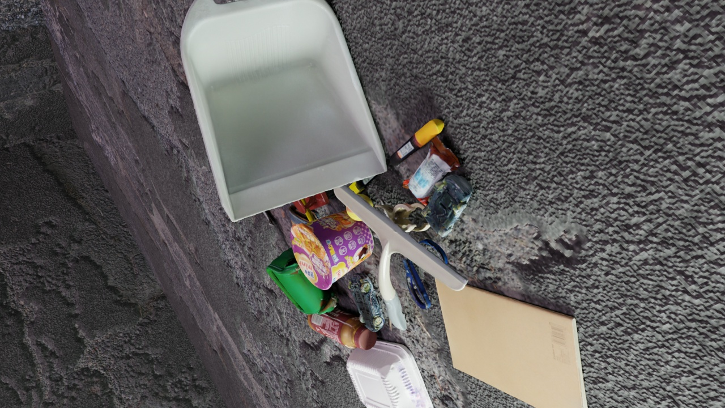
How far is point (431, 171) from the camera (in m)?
0.614
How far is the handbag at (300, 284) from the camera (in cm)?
98.1
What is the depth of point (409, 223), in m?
0.733
